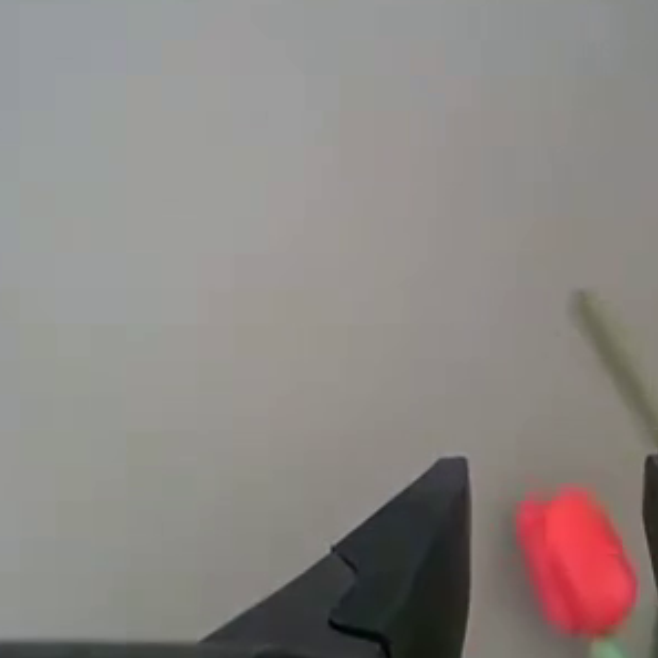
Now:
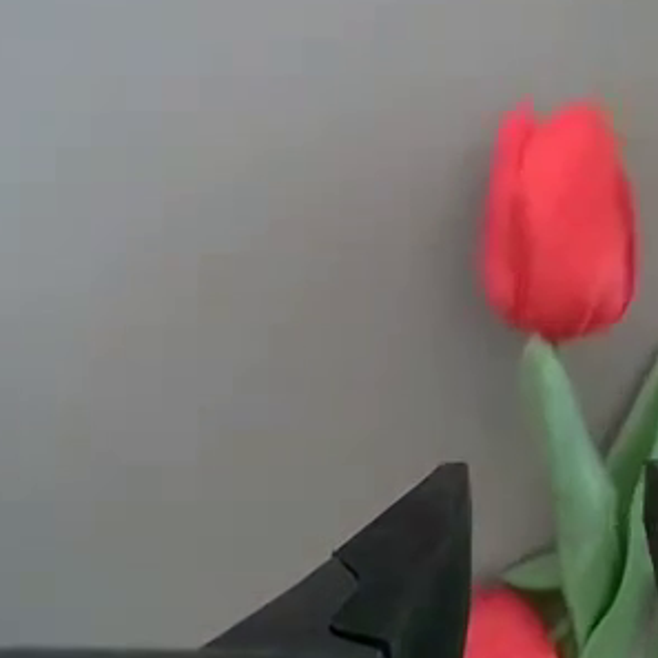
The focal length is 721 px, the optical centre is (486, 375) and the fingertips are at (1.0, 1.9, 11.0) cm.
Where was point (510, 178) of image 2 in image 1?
[541, 544]
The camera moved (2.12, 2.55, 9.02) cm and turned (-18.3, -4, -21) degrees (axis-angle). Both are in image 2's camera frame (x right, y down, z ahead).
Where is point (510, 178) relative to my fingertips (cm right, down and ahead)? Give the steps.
Match in image 1: (541, 544)
Lens distortion: small
With the camera's turn undone = (541, 544) rotated by (18.3, 4, 21) degrees = (568, 333)
Shift in y = 333 - 178 = 155 px
Pixels from centre = 333 - 375 = -42 px
Depth = (focal length × move down - pixels from centre × move ahead) / shift = (721 × 2.55 - (-42) × 9.02) / 155 = (1838.55 - (-378.84)) / 155 = 2217.39 / 155 = 14.3 cm
Right of the camera = (x - centre x) × depth / focal length = (510 - 486) × 14.3 / 721 = 0.5 cm
Down from the camera = (y - centre y) × depth / focal length = (178 - 375) × 14.3 / 721 = -3.9 cm
From the fingertips = (right, down, depth) - fingertips = (0.5, -3.9, 14.3) - (1.0, 1.9, 11.0) = (-0.5, -5.8, 3.3) cm
Would the fingertips close on that exact spot? no
